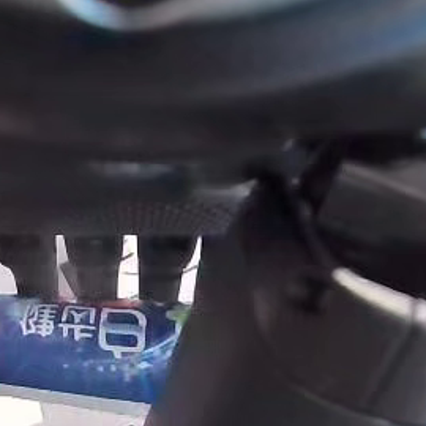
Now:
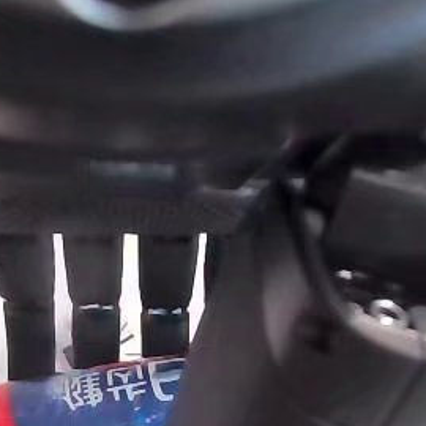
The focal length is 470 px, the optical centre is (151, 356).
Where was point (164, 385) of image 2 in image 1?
moved
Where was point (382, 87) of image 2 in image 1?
on the gripper
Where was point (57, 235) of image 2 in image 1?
on the gripper
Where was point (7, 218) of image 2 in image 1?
on the gripper
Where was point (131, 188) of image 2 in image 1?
on the gripper
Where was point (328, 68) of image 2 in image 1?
on the gripper
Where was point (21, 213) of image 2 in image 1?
on the gripper
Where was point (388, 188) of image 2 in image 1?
on the gripper
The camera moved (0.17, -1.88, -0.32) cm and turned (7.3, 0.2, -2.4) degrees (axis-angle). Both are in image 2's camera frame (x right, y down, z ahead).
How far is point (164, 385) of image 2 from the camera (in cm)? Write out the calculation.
In image 1: it moved, so can't triangulate
Estimated depth ≈ 10.6 cm
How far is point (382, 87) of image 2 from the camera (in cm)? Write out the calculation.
In image 1: it moves with the camera, so can't triangulate
Estimated depth ≈ 4.6 cm
